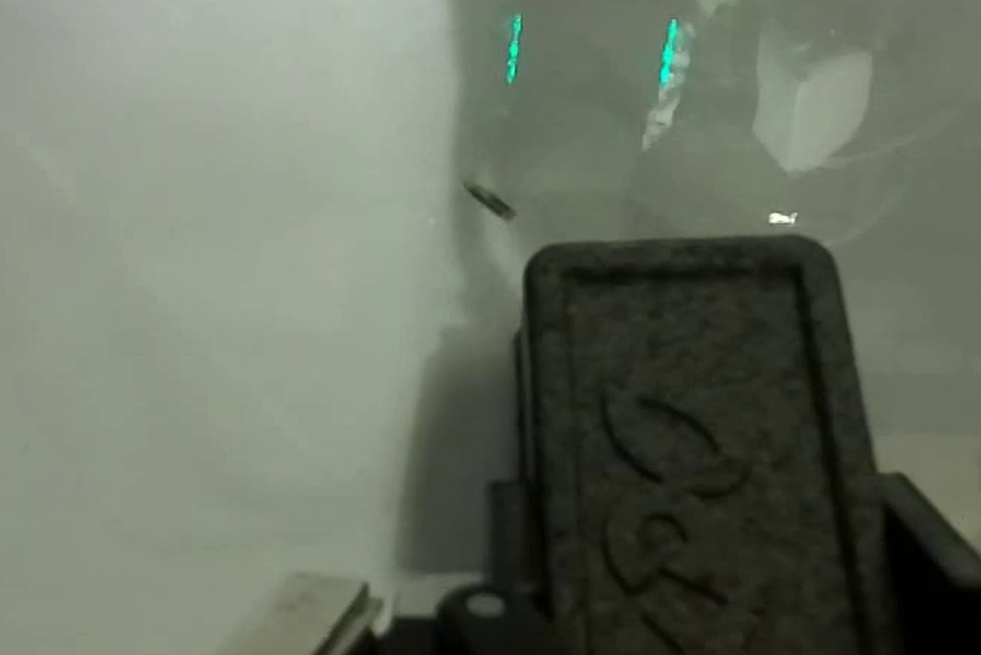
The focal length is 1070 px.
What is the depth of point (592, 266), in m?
0.17
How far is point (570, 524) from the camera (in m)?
0.15
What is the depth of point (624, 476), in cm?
15.2
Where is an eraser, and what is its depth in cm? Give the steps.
Position in the image: (703, 396)
Edge pixels: (528, 544), (878, 480)
Size in pixels = √((878 - 528)² + (544 - 480)²) = 356 px
Actual size ≈ 5.1 cm
Depth = focal length × actual size / size in pixels = 1070 × 5.1 / 356 = 15.3 cm
